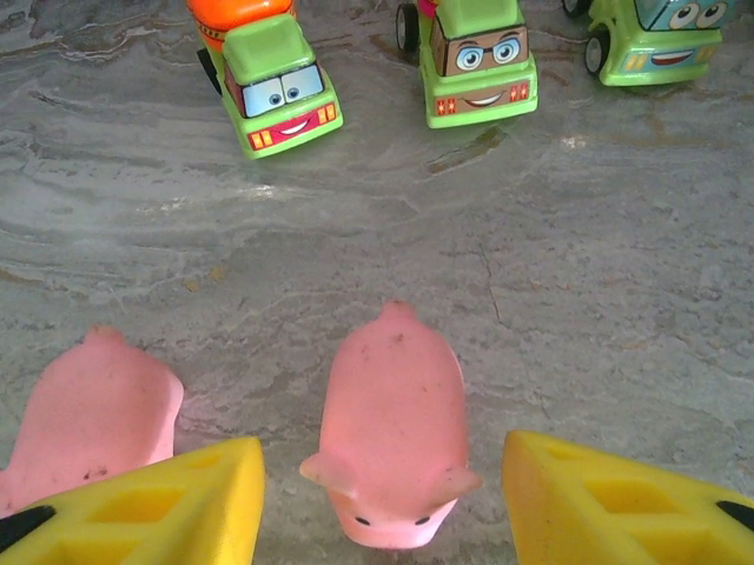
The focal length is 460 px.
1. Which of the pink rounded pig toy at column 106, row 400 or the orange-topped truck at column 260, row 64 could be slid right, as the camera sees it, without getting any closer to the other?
The orange-topped truck.
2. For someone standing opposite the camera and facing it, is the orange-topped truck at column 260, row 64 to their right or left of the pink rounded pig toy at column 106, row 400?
Left.
